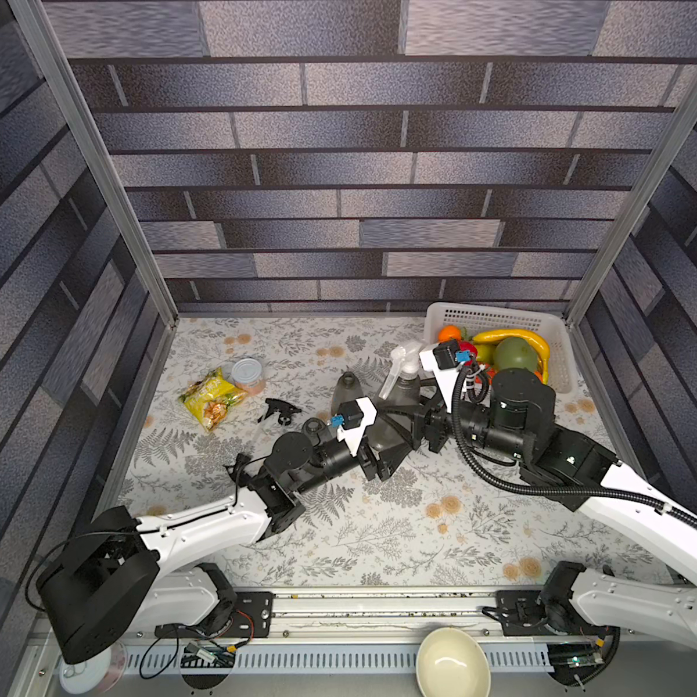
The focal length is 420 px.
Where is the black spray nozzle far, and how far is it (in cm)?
(273, 405), 102.6 cm
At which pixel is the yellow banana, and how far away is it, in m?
(542, 349), 1.046 m
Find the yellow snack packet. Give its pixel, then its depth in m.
(209, 398), 1.006 m
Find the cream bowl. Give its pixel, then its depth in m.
(451, 662), 0.704 m
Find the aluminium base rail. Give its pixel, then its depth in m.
(475, 611), 0.771 m
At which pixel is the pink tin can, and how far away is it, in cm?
(246, 373), 102.9 cm
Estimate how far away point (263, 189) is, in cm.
98.3
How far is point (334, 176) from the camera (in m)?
0.959
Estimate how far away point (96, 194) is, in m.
0.931
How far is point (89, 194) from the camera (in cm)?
90.5
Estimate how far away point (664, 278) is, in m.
0.915
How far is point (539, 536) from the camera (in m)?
0.848
